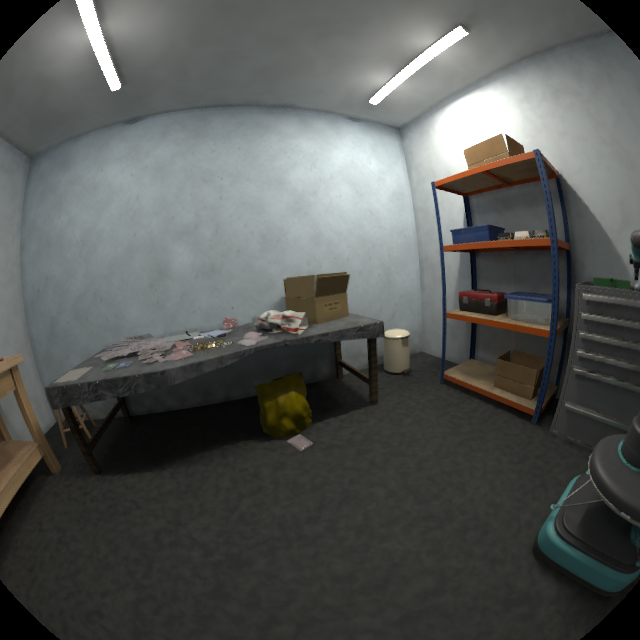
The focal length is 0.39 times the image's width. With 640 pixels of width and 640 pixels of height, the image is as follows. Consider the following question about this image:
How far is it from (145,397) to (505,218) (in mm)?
3218

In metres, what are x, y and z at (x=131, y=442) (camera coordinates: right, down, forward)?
(-1.334, 0.867, 1.251)

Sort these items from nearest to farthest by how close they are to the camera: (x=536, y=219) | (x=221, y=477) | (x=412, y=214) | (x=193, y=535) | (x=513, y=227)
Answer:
(x=193, y=535)
(x=221, y=477)
(x=536, y=219)
(x=513, y=227)
(x=412, y=214)

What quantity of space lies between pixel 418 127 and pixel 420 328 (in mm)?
2217

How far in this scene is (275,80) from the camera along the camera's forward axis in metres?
1.294

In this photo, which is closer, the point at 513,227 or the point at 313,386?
the point at 513,227

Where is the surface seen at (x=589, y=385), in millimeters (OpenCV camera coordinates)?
(1381, 336, 695)

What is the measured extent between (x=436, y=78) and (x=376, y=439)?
277.9 cm

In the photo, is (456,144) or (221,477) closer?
(221,477)

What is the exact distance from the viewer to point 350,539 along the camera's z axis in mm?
678

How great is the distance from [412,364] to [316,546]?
195.2cm

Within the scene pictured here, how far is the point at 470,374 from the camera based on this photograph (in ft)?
5.543

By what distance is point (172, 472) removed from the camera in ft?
3.410

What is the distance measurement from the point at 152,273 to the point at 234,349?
3.398 ft

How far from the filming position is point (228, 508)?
84.4 cm

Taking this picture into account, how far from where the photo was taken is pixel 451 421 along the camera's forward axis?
4.346ft

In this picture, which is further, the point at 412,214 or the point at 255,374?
the point at 412,214

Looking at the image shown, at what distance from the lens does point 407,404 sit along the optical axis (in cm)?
162.7

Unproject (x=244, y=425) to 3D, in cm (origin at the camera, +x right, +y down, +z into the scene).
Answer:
(-52.1, 72.9, 155.8)

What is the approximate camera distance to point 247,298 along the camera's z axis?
1.881 meters

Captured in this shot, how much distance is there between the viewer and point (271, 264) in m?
1.914

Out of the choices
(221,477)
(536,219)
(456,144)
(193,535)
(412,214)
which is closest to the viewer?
(193,535)

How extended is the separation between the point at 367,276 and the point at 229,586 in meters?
2.351
